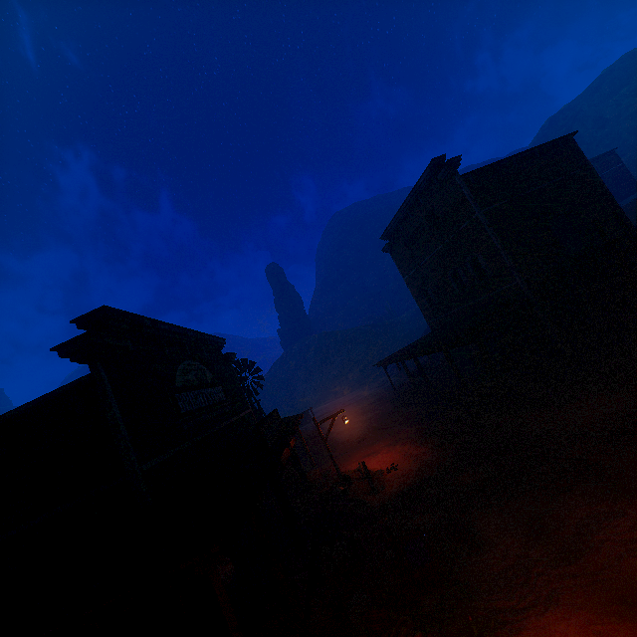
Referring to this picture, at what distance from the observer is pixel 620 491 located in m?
7.11

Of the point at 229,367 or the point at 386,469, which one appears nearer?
the point at 386,469

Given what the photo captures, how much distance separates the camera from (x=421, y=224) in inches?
829

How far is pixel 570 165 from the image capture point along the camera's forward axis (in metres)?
17.8

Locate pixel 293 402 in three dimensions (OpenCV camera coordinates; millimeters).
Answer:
(-5449, 18055, 68375)

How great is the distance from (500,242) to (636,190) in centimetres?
4188

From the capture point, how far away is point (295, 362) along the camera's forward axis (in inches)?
3083

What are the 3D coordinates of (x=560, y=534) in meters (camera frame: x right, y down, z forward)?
(5.13, 4.58, 6.74)

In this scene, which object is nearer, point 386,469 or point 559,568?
point 559,568

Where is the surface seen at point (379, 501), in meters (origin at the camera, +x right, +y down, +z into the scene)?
(2.29, 6.83, 11.91)

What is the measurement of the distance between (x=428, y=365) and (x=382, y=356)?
2998 centimetres

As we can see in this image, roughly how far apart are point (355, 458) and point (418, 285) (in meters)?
13.4

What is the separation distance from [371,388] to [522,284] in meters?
31.4

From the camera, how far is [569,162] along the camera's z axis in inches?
702

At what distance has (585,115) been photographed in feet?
226

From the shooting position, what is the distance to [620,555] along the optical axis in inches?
225

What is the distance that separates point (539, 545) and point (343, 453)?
14.2m

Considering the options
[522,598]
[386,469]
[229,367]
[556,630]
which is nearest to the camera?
[556,630]

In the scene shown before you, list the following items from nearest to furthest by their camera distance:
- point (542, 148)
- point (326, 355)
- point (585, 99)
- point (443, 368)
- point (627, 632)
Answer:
point (627, 632), point (542, 148), point (443, 368), point (326, 355), point (585, 99)

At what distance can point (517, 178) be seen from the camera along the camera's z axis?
17.1 m

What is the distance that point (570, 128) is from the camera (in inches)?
2805

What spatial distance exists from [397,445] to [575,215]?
51.0ft
